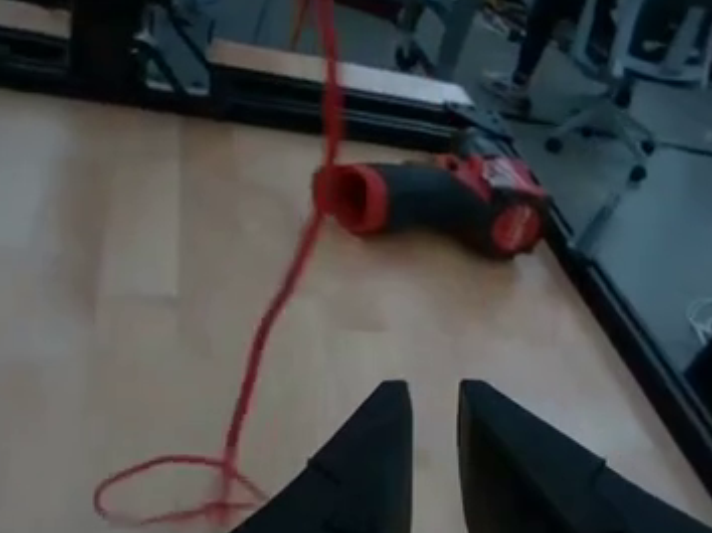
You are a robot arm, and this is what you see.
Query: Lateral offset, tool tip to the red-and-black drill at (439,204)? Say it as you would aloud.
Result: four centimetres to the right
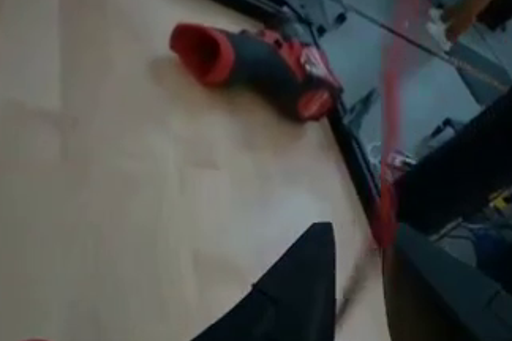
Query: Lateral offset, tool tip to the drill at (258,68)? Say it as you would aloud.
Result: six centimetres to the left
